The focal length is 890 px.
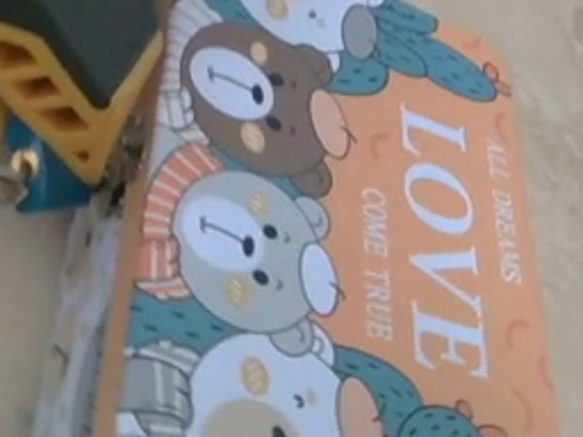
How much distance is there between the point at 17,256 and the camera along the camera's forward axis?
0.282m

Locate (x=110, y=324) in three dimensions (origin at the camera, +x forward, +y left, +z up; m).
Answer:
(0.201, 0.041, -0.024)

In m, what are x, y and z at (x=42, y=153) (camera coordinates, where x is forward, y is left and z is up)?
(0.201, 0.057, 0.015)

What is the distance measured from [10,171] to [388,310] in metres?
0.104

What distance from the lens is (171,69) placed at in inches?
9.21

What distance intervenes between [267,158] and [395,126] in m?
0.051

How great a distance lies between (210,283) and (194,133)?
0.041 meters

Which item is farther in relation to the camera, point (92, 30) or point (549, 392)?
point (549, 392)

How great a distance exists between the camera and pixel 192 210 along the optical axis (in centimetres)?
22.0

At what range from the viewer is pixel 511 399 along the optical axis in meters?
0.248

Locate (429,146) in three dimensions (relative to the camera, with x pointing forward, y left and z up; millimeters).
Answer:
(276, -42, 22)

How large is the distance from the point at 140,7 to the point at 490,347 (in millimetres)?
133

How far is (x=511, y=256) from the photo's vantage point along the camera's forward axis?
272mm

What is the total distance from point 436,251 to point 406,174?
2.5 cm

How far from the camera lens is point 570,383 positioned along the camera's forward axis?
365 mm

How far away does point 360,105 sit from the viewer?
0.268 metres

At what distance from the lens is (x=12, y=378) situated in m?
0.264

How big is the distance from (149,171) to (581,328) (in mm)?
233

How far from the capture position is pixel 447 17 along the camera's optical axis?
1.436ft
